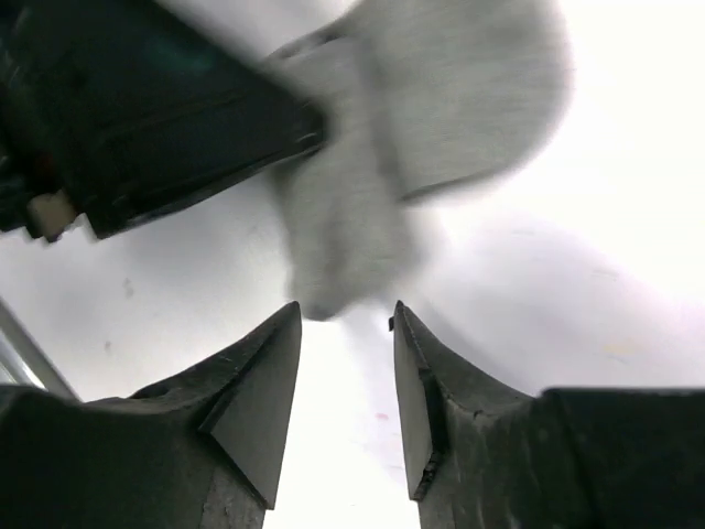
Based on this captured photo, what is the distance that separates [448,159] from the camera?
0.17 metres

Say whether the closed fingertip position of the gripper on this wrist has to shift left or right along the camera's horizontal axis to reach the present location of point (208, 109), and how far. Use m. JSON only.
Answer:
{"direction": "left", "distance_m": 0.039}

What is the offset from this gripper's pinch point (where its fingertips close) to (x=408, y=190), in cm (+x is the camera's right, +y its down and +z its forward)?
(2.4, -4.8, 2.9)

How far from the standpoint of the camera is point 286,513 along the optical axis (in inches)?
9.12

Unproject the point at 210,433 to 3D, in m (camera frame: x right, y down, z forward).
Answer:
(-0.023, 0.026, 0.066)

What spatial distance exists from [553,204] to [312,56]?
0.357 ft

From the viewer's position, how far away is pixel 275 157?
0.14m

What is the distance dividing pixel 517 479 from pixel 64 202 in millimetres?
110

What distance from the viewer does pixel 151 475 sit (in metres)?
0.06

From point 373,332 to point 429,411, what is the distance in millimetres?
122

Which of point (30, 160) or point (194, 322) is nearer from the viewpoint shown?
point (30, 160)

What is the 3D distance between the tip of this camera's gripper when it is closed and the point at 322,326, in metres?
0.06

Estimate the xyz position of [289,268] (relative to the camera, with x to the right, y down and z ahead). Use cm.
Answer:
(-3.3, 0.3, 20.0)

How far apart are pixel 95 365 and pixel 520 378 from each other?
0.23 meters

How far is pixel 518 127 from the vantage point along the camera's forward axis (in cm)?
16.2

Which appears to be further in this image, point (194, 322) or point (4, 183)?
point (194, 322)

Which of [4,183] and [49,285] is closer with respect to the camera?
[4,183]

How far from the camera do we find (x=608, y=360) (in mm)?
170

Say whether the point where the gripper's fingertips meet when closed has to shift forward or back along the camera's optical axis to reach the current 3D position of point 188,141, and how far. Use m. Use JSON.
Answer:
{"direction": "back", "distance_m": 0.026}

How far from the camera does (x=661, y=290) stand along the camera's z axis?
0.524 feet

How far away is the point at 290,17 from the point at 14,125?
117 millimetres

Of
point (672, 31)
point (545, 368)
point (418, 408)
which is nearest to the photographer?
point (418, 408)

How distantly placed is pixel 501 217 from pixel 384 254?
0.164ft

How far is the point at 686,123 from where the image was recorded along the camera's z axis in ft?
0.48

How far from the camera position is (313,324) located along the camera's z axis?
20.3 centimetres

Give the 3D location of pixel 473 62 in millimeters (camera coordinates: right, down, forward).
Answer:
(42, -75, 161)

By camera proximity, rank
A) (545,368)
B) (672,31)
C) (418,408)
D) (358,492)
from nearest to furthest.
(418,408) → (672,31) → (545,368) → (358,492)
